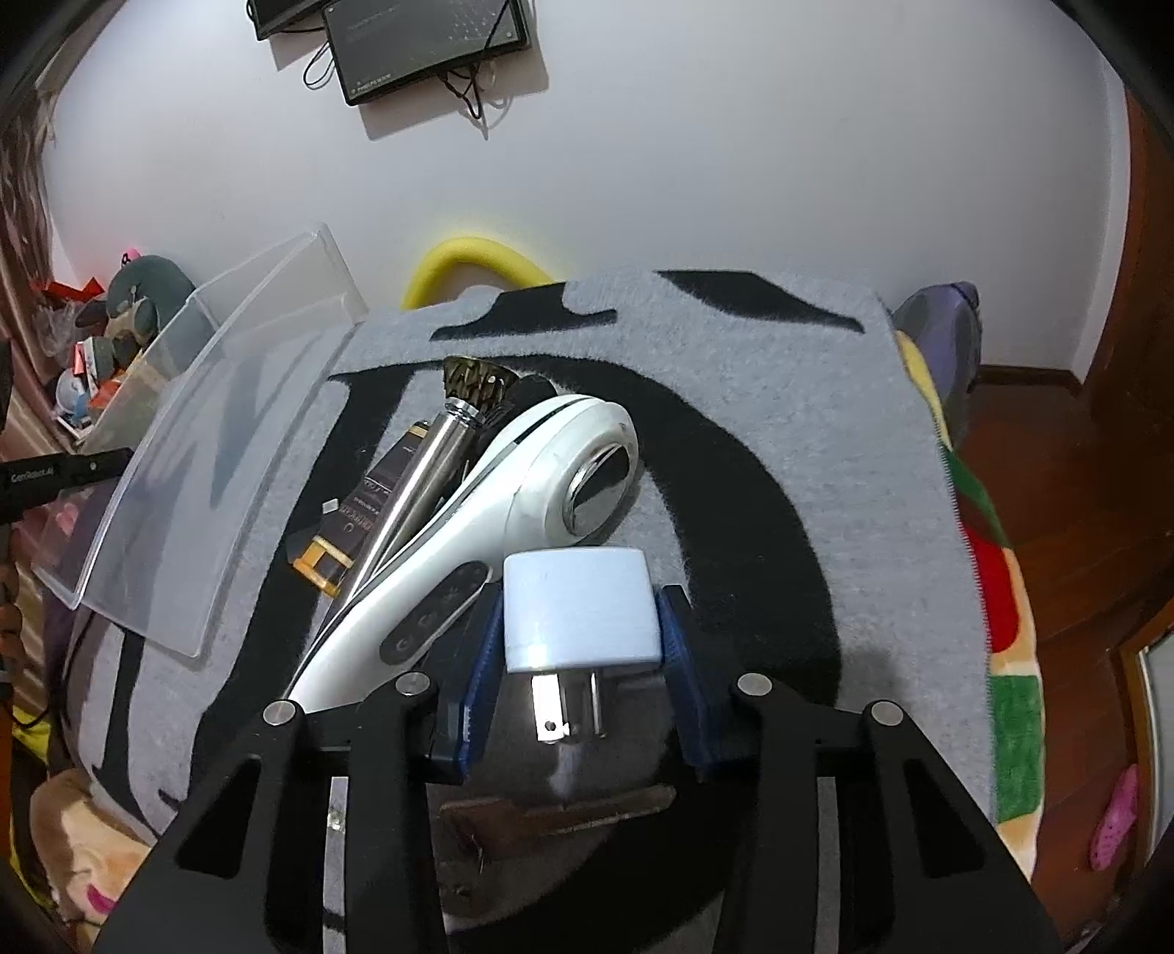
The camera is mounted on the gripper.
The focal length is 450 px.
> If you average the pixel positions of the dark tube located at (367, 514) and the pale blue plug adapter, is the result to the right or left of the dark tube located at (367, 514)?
right
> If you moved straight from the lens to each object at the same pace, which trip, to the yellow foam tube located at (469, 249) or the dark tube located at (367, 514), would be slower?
the yellow foam tube
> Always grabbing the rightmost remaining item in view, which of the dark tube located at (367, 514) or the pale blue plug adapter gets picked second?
the dark tube
